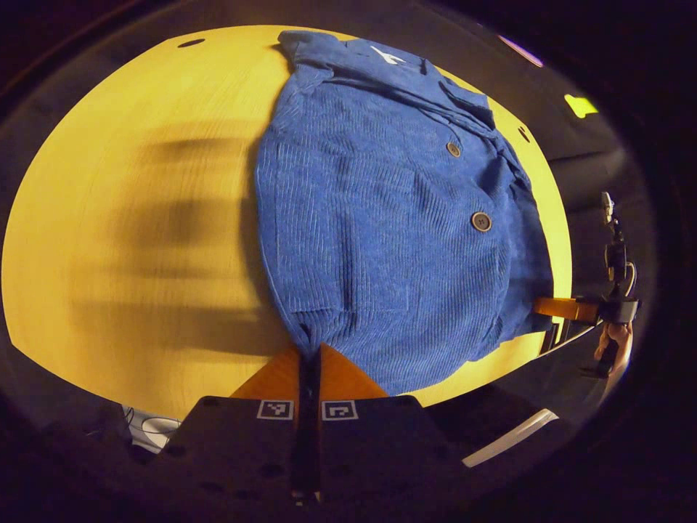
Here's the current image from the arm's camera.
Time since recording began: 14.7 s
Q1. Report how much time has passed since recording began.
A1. 14.7 s

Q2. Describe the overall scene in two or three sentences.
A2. A blue ribbed garment lies on a yellowish wooden table, seen through a wide, round lens. Orange-tipped gripper fingers with black-and-white markers reach in from the bottom, and another orange-tipped device is at the right. The area around the table is mostly dark.

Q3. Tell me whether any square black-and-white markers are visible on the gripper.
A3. Yes, there are.

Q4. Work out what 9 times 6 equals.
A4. 54

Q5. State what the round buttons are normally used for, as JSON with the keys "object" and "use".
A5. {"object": "button", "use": "fastening clothing"}

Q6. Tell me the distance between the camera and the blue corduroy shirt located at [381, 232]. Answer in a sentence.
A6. From where the picture was taken, the blue corduroy shirt located at [381, 232] is about 7.3 inches away.

